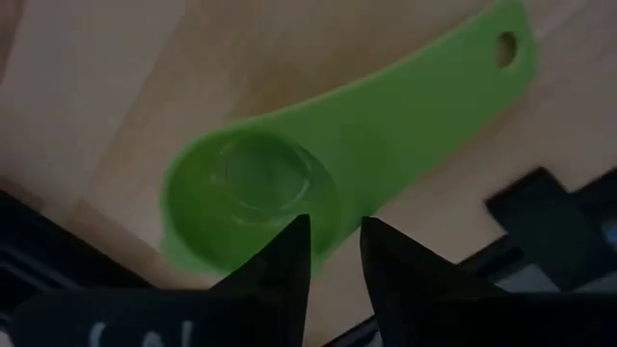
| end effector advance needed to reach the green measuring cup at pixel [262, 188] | 1.0 inches |
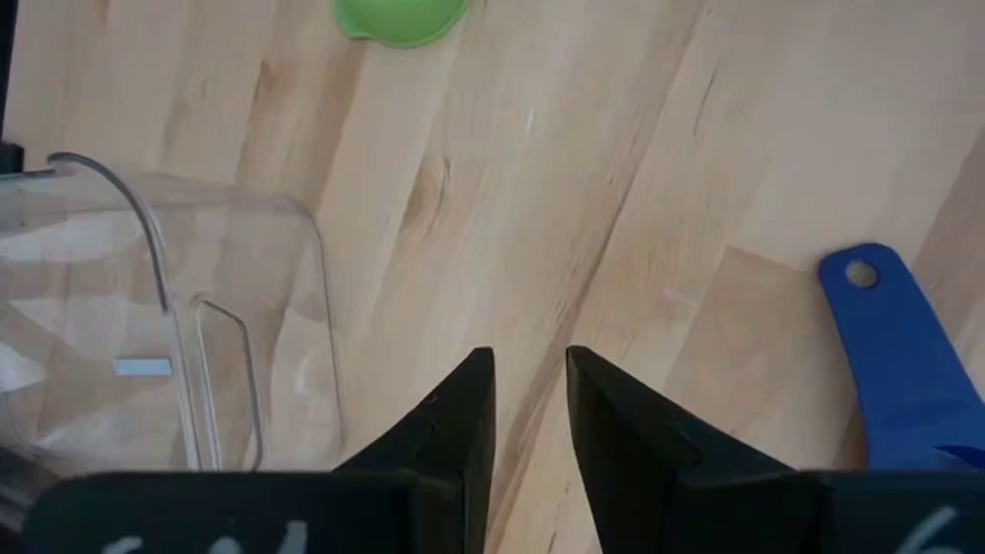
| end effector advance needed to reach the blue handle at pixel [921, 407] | 2.4 inches |
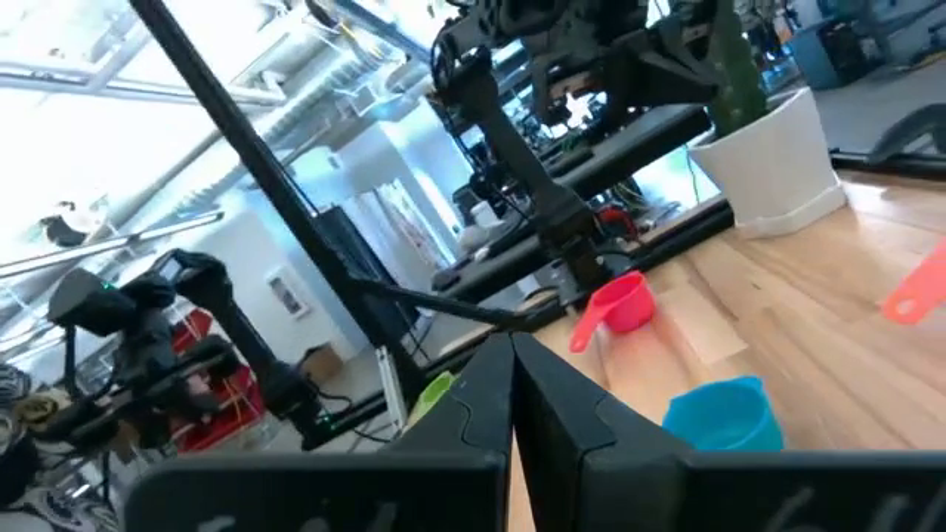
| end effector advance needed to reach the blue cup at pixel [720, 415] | 7.5 inches |
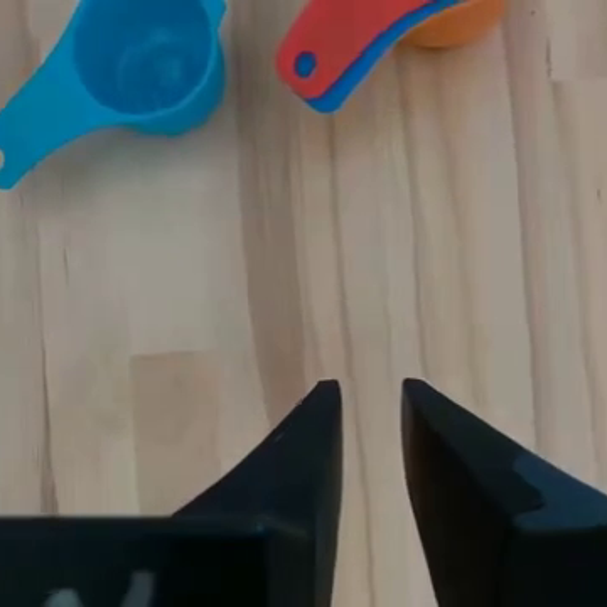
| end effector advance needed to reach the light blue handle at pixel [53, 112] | 6.9 inches |
